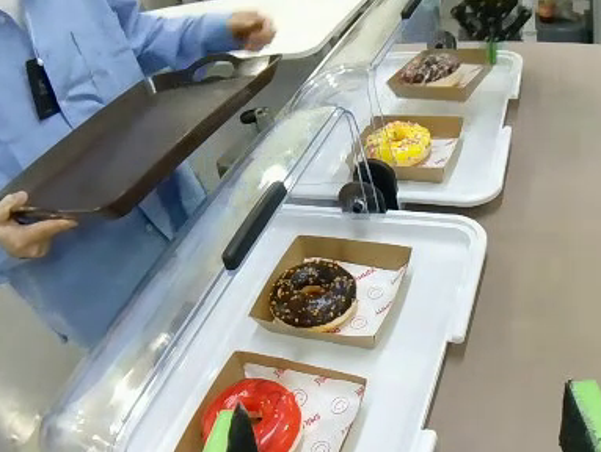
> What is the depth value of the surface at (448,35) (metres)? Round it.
0.99 m
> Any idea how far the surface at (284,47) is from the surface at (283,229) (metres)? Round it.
0.73 m
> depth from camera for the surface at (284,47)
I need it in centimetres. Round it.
129 cm
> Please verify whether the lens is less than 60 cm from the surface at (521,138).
no
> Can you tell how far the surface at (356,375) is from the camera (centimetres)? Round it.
53 cm
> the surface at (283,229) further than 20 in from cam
yes
